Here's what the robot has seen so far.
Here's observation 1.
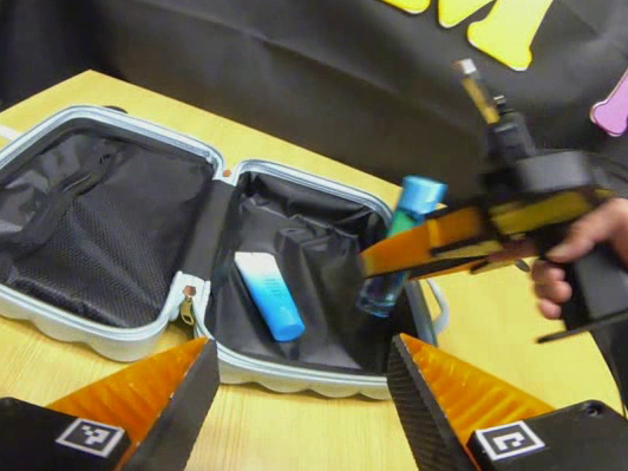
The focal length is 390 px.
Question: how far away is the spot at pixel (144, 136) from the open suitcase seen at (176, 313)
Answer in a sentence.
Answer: They're about 0.271 m apart.

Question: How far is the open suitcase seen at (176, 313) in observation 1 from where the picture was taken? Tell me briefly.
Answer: Around 0.256 m.

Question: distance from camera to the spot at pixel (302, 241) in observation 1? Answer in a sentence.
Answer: It's roughly 0.468 m from the lens.

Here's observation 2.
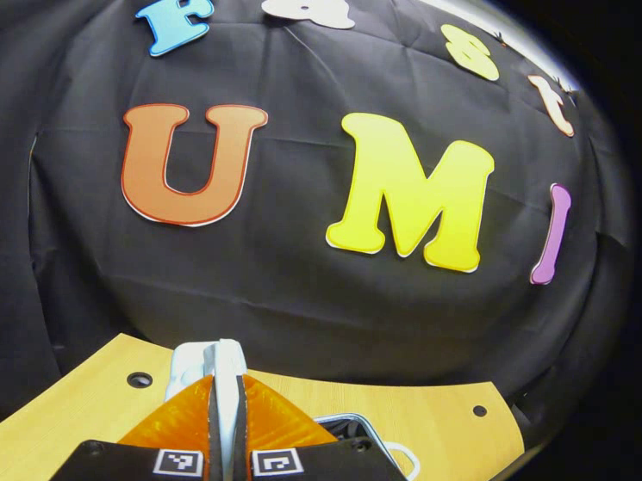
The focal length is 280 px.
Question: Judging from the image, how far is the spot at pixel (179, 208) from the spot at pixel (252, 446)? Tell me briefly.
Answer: Roughly 0.513 m.

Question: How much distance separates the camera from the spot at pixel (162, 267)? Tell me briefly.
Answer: Somewhere near 0.492 m.

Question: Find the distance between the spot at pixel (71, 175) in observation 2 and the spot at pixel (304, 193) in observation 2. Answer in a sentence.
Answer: My estimate is 0.517 m.

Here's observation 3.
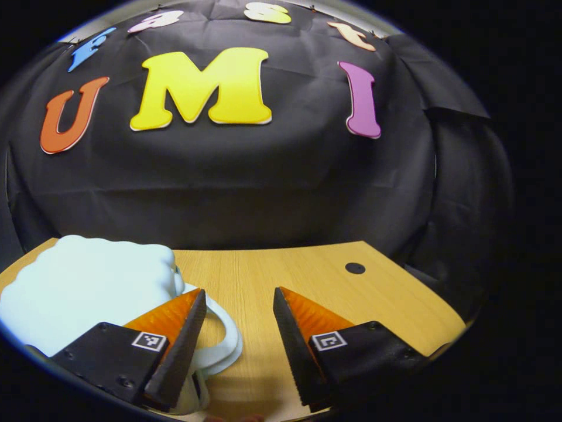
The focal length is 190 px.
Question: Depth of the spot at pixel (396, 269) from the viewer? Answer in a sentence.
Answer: The spot at pixel (396, 269) sits about 0.397 m away.

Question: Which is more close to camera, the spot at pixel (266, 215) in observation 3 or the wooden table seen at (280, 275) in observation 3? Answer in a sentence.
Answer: The nearer one is the wooden table seen at (280, 275) in observation 3.

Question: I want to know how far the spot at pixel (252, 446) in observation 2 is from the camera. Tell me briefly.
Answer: Around 0.064 m.

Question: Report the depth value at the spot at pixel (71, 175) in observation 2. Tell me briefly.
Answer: 0.410 m, roughly.

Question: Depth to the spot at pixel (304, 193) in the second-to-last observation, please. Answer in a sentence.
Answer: The depth is 0.498 m.

